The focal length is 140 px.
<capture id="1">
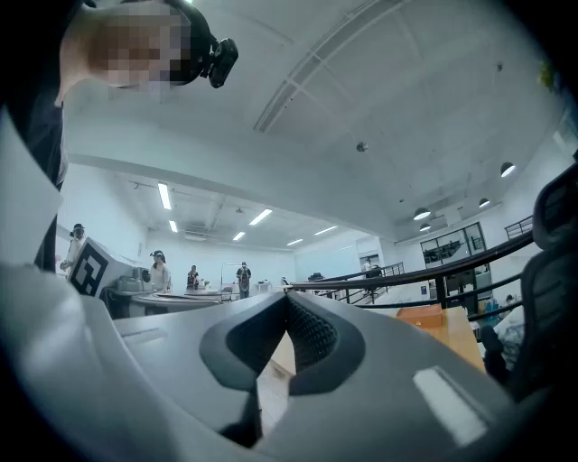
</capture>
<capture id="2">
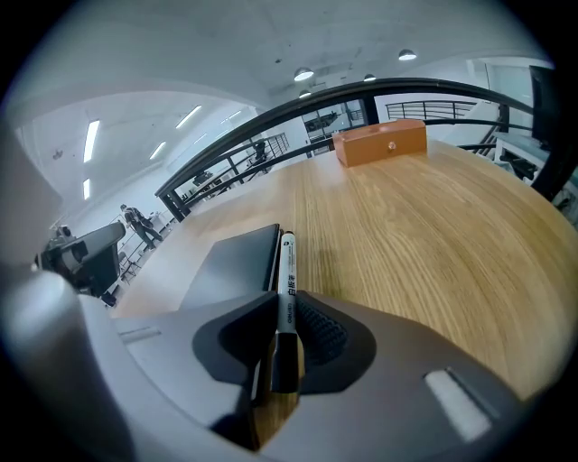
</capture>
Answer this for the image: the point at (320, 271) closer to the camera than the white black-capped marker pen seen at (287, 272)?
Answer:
no
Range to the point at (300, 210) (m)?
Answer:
0.25 m
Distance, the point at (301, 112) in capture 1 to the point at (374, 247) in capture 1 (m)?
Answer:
5.08 m
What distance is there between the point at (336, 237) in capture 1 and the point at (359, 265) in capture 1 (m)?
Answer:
1.56 m
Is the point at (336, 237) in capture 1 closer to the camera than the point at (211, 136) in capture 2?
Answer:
no
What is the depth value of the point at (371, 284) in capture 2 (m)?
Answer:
0.11 m
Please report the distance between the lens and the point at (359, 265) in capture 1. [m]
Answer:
4.92 m
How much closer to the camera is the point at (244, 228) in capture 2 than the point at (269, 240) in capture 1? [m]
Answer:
5.93 m
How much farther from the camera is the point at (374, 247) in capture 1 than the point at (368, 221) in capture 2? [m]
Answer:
4.62 m
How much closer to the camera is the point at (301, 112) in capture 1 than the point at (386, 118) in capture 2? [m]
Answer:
1.74 m
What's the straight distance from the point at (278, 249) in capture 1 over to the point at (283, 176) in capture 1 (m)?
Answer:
4.71 m
